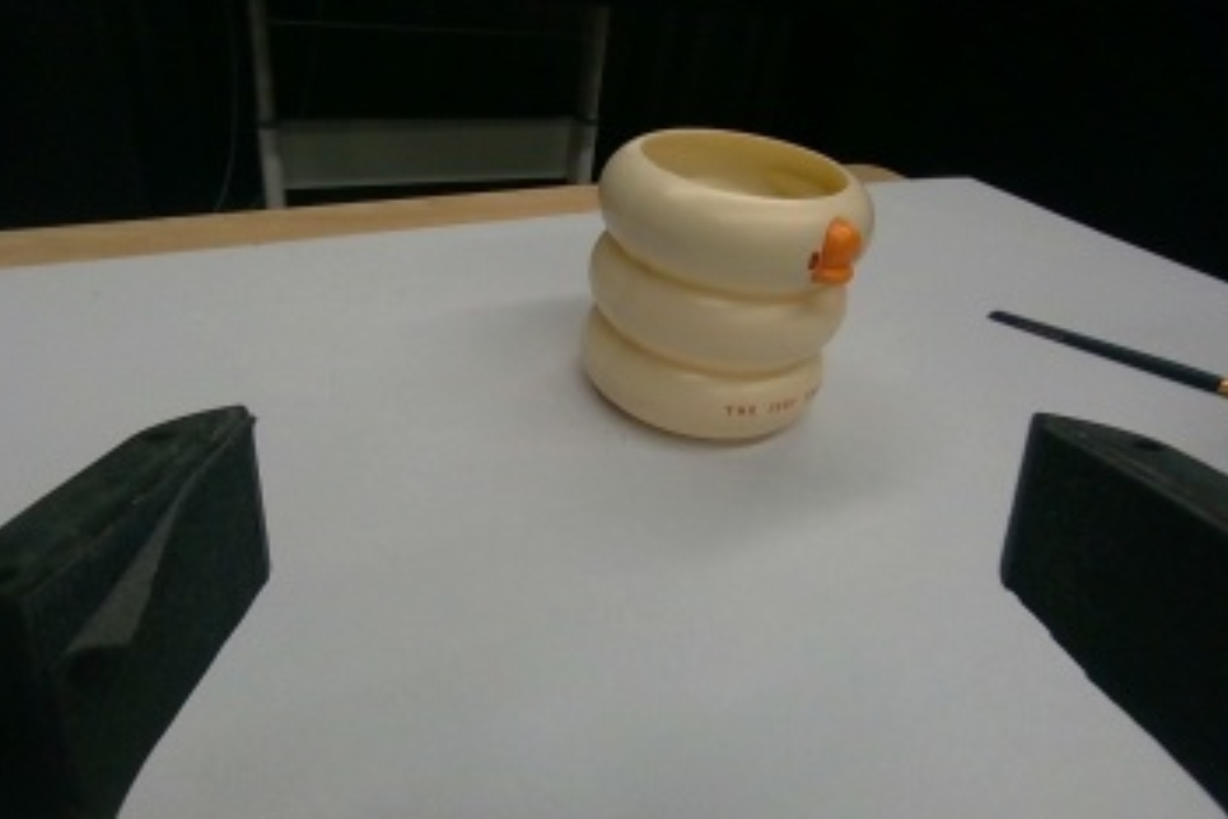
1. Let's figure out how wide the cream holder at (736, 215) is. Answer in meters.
0.093 meters.
